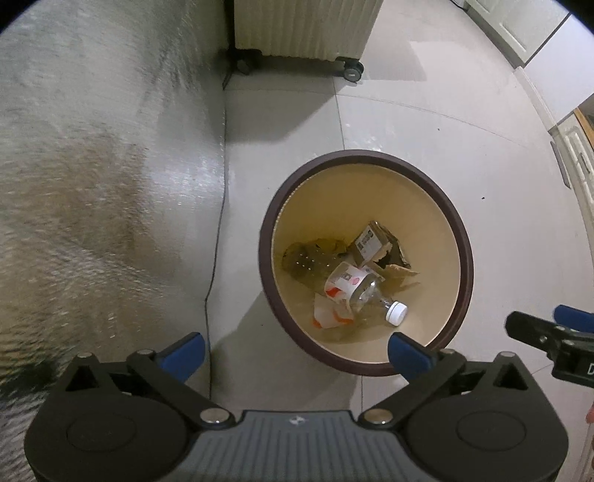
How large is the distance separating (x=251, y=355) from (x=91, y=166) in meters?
0.428

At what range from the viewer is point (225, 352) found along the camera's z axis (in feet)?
1.565

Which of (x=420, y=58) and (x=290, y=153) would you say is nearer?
(x=290, y=153)

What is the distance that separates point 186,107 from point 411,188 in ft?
0.932

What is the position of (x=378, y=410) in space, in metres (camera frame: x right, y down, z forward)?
(0.021, 0.036, 0.063)

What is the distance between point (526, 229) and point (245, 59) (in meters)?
0.941

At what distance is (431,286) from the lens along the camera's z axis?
0.344 meters

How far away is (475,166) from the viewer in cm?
63.9

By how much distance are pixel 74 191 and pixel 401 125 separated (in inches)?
29.27

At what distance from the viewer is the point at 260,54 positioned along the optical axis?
0.559 m

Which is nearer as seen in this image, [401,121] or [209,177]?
[209,177]

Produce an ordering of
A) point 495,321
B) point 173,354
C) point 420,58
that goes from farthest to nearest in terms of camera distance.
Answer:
point 420,58 > point 495,321 > point 173,354

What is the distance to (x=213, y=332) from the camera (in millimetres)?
480

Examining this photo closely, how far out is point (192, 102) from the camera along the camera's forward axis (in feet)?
0.904

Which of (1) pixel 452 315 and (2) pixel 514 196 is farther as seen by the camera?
(2) pixel 514 196

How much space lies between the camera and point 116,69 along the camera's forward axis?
0.345 feet

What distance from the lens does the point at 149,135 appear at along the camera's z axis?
176mm

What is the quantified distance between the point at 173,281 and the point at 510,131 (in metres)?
1.180

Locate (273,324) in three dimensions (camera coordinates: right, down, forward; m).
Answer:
(-0.041, 0.098, 0.497)

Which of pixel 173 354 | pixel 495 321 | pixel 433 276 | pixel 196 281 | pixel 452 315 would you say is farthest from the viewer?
pixel 495 321

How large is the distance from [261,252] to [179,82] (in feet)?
0.665

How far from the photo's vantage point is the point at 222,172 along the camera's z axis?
510 millimetres

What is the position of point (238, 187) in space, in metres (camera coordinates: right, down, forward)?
(-0.116, -0.169, 0.537)
